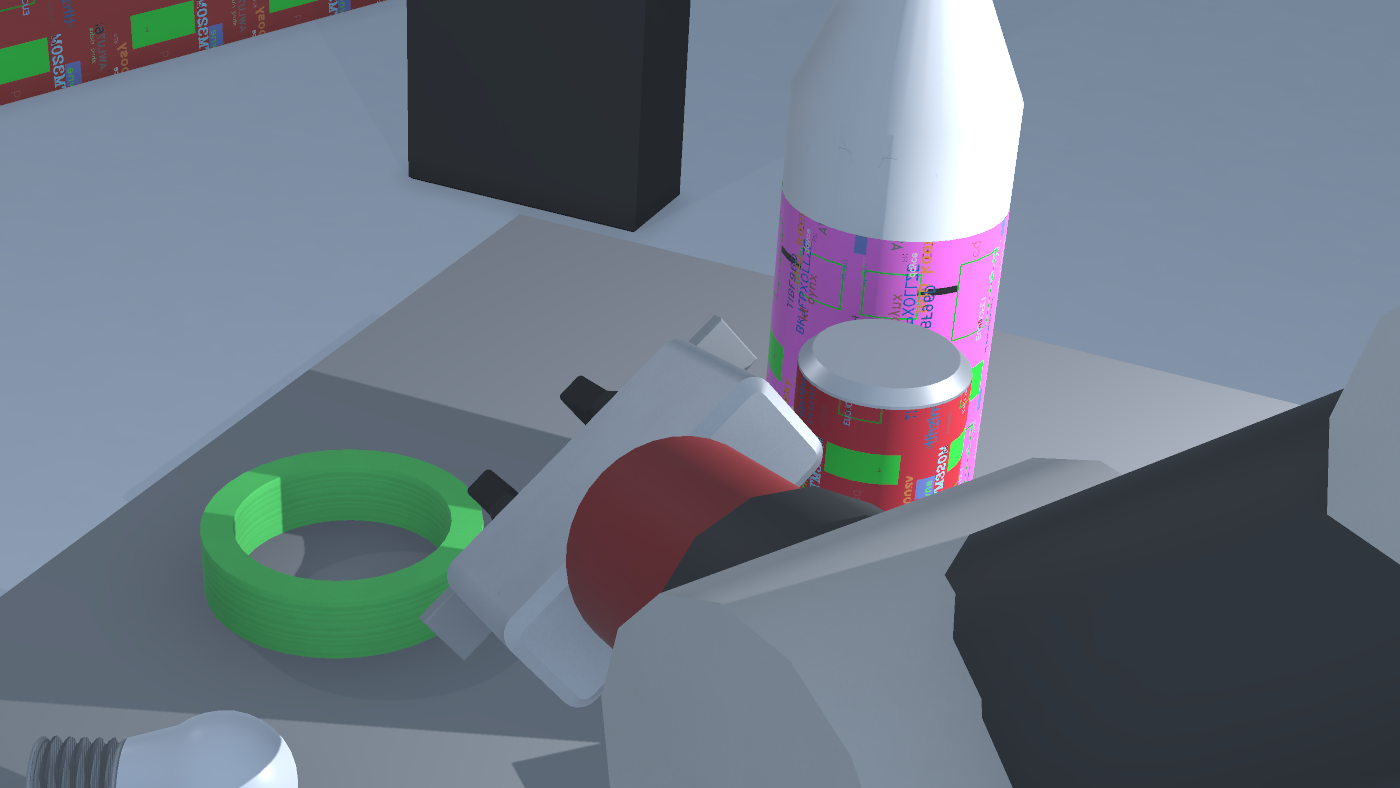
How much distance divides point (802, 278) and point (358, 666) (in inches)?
7.77

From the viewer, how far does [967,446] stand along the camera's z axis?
0.740 metres

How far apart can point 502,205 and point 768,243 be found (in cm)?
37.2

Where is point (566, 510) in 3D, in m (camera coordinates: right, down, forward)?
(-0.037, 0.032, 0.598)

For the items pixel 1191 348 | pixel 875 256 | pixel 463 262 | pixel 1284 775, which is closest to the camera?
pixel 1284 775

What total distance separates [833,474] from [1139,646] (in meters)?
0.269

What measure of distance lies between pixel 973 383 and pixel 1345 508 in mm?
369

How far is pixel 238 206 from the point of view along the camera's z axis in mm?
2901

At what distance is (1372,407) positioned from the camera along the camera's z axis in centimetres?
34.8

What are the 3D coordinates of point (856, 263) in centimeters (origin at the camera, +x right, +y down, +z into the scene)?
(5.0, -4.2, 69.1)

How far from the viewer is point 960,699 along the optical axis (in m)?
0.399

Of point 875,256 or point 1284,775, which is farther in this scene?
point 875,256

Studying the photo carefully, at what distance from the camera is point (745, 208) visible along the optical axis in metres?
2.990

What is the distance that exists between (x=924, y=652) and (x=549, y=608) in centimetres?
18.9

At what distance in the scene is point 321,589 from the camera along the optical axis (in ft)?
2.356

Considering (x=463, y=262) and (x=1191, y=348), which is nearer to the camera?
(x=463, y=262)

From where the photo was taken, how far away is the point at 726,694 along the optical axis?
413 millimetres

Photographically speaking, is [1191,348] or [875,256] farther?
[1191,348]

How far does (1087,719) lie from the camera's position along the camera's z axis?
0.388 m

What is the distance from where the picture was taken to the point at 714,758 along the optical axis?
0.422 metres

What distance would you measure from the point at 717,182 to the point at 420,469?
230.3cm

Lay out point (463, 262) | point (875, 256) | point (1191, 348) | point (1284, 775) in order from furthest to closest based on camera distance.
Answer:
1. point (1191, 348)
2. point (463, 262)
3. point (875, 256)
4. point (1284, 775)

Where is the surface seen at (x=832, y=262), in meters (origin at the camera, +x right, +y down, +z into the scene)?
(0.043, -0.042, 0.695)
